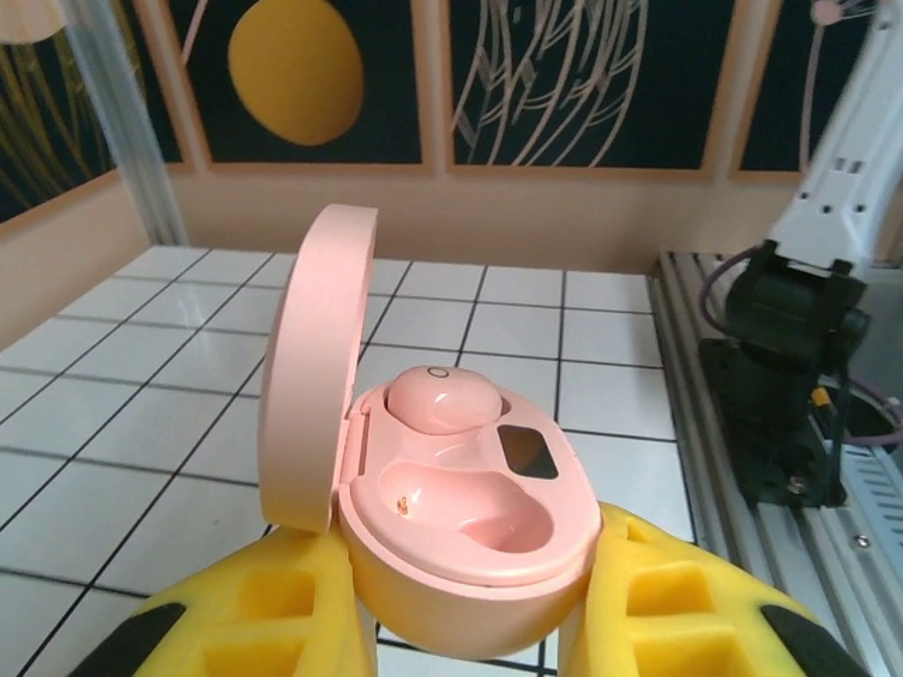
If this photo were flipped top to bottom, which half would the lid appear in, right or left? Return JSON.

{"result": "left"}

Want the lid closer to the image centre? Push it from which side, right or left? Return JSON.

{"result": "left"}

